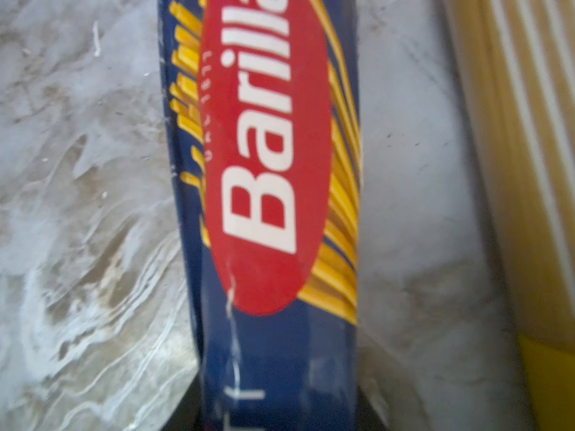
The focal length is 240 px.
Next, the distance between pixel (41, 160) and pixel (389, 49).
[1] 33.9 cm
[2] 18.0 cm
[2] 18.0 cm
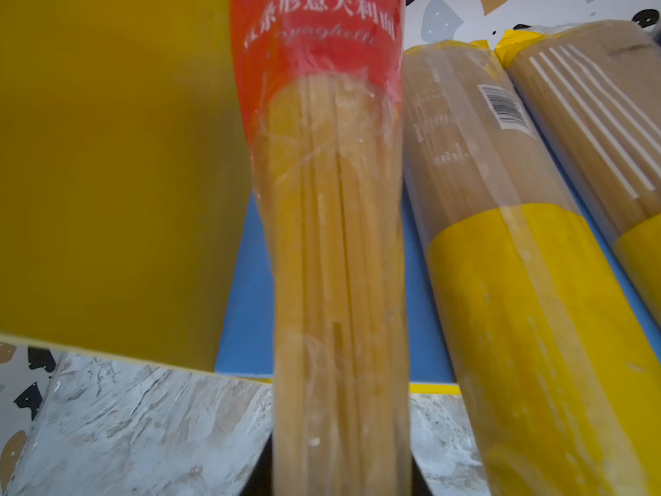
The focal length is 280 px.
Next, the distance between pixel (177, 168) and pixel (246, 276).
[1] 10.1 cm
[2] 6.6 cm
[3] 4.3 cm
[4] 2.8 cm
[2] 6.6 cm
